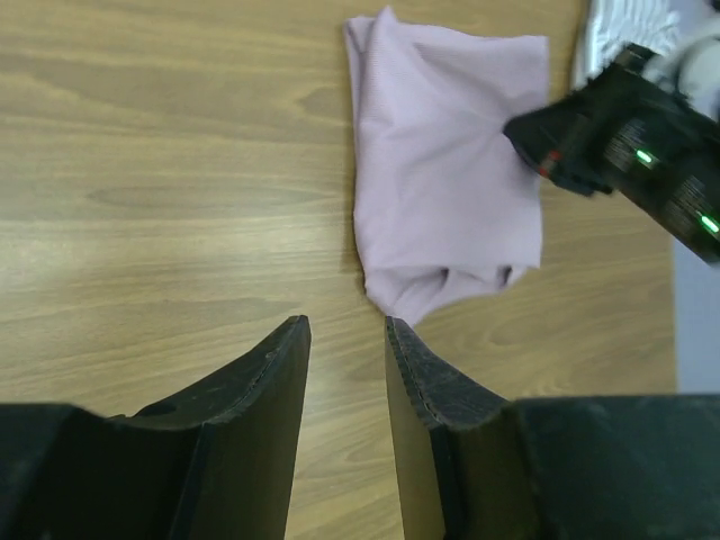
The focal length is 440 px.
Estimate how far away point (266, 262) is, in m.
0.32
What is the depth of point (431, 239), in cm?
37.7
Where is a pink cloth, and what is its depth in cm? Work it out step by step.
Location: (448, 219)
Endpoints: (445, 29), (459, 299)
Size in the image = √((459 - 445)² + (299 - 29)²) = 270 px
Physical size ≈ 24.2 cm
Depth = focal length × physical size / size in the image = 440 × 24.2 / 270 = 39.4 cm
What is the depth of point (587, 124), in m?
0.29
